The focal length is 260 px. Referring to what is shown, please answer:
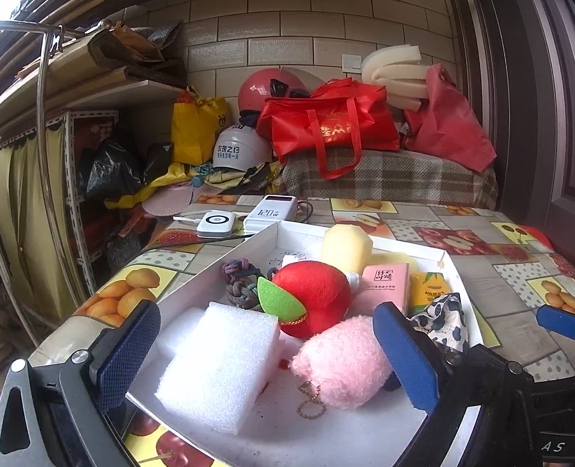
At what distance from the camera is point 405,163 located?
689 millimetres

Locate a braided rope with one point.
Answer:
[241, 283]

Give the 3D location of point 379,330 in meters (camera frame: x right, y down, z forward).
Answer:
(0.041, 0.043, 0.104)

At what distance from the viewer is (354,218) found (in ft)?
1.72

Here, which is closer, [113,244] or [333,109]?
[333,109]

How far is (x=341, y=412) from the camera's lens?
0.14 metres

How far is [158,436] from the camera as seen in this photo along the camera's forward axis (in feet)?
0.37

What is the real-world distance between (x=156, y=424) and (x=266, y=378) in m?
0.09

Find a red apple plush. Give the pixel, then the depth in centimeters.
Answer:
(311, 294), 17.8 centimeters

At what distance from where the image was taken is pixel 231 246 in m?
0.38

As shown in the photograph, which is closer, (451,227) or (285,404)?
(285,404)

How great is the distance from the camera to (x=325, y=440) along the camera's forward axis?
121mm

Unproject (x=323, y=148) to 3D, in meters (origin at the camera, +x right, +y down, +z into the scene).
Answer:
(0.099, -0.231, 0.670)

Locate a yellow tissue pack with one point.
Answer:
(429,287)

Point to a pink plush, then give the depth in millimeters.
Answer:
(343,361), 140 millimeters

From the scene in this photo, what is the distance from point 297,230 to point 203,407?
0.27 meters

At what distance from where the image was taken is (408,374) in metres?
0.07

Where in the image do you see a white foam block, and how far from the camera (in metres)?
[224, 361], 0.133 metres

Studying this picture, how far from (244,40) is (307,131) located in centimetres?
62.2

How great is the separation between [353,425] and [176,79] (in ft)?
3.56

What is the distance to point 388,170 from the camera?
27.76 inches

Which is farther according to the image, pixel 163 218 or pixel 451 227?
pixel 163 218

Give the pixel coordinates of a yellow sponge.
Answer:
(347, 244)
